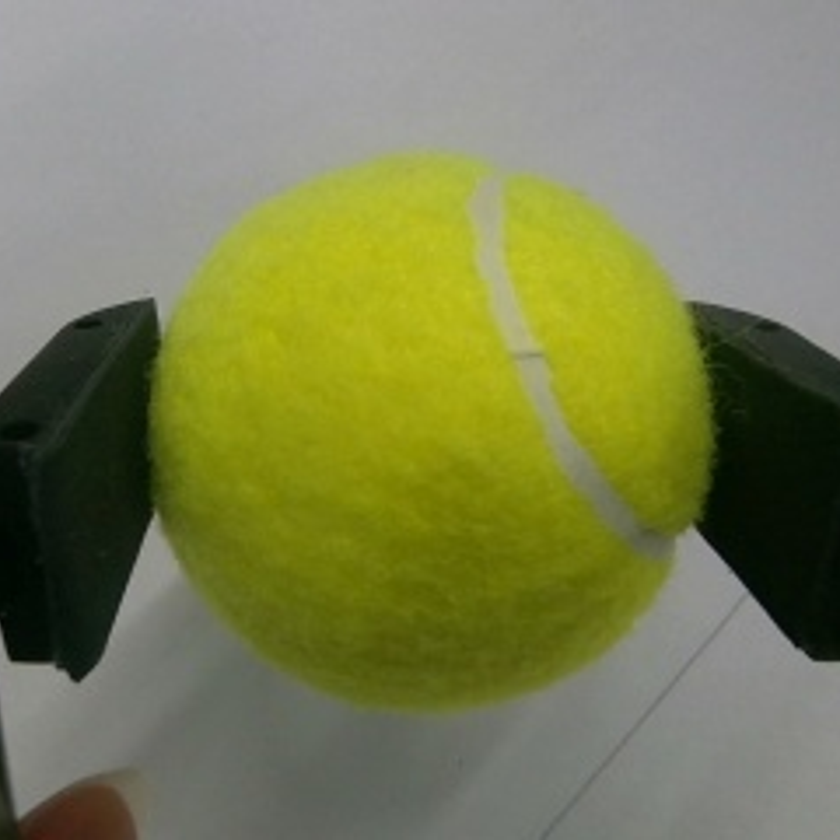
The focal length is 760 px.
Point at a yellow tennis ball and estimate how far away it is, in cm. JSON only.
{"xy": [432, 425], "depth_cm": 6.0}
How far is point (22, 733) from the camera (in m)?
0.14
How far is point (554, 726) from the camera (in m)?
0.16
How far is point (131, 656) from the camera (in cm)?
15.0
